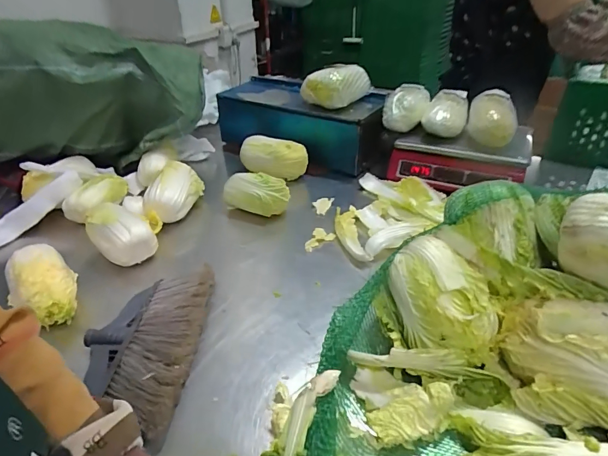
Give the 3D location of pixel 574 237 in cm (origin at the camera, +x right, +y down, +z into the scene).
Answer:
(31.6, 1.2, 50.0)

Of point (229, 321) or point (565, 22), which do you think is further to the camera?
point (565, 22)

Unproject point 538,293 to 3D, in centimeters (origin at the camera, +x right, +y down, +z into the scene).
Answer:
(30.0, 8.5, 54.4)

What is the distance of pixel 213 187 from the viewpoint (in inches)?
48.57

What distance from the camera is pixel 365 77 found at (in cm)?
108.0

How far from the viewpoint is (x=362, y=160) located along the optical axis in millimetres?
1096

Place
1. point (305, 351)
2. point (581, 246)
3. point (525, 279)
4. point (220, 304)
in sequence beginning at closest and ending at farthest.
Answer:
point (581, 246) < point (525, 279) < point (305, 351) < point (220, 304)

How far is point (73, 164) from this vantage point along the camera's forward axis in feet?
3.162

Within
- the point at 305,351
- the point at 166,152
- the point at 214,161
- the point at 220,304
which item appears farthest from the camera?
the point at 214,161

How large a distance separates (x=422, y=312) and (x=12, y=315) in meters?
0.470

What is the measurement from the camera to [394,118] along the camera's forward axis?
1.004 m

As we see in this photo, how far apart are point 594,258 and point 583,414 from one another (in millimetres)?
182

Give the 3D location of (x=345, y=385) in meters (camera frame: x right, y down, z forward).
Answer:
(0.056, 0.217, 0.559)

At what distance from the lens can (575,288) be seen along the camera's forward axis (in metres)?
0.516

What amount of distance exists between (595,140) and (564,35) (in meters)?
0.281

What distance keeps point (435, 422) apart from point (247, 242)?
51.6 centimetres

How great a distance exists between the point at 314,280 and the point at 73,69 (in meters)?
0.729

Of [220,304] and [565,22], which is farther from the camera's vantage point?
[565,22]

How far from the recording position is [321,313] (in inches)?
26.95

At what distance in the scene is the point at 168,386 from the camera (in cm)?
54.6

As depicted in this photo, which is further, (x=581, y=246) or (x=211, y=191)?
(x=211, y=191)

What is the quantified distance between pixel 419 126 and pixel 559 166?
1.386 ft

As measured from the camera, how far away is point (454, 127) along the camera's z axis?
0.991 m
